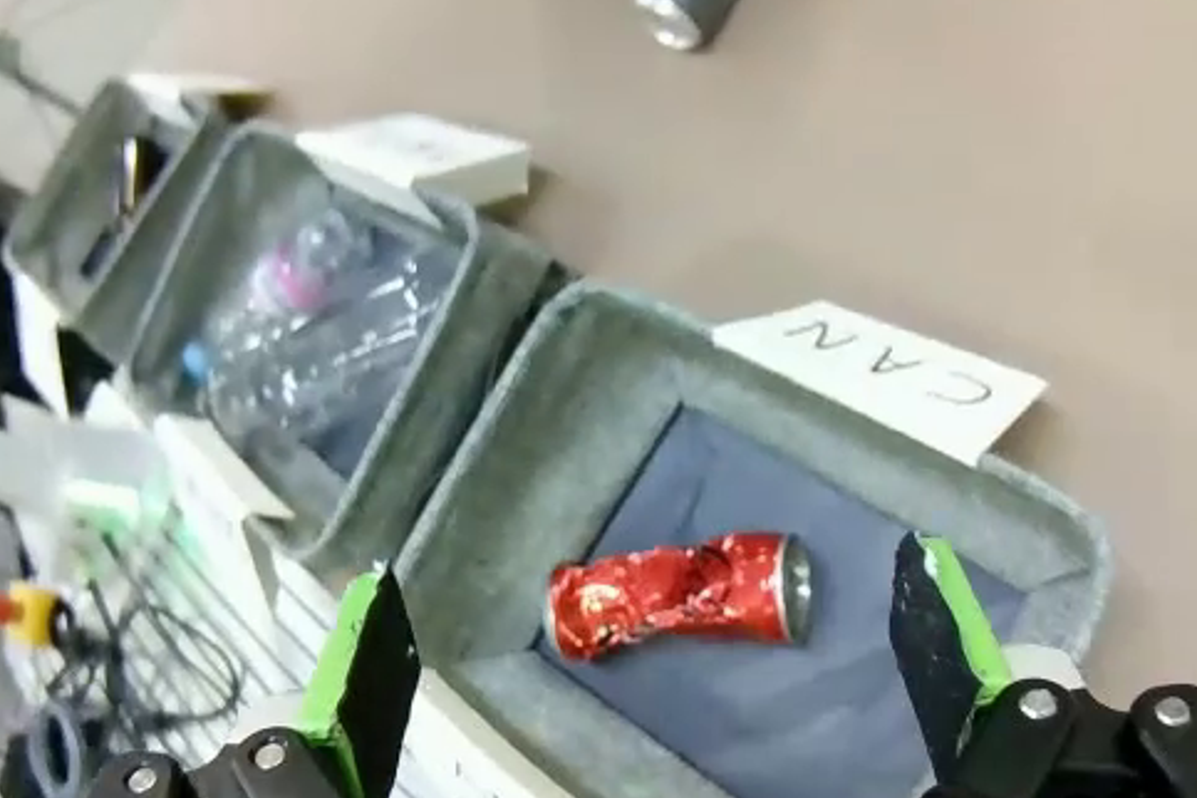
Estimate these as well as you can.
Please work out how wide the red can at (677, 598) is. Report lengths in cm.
Roughly 4.4 centimetres.
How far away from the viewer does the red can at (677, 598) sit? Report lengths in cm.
Roughly 41.9 centimetres.
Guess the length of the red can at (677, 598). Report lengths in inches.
Roughly 5.0 inches.
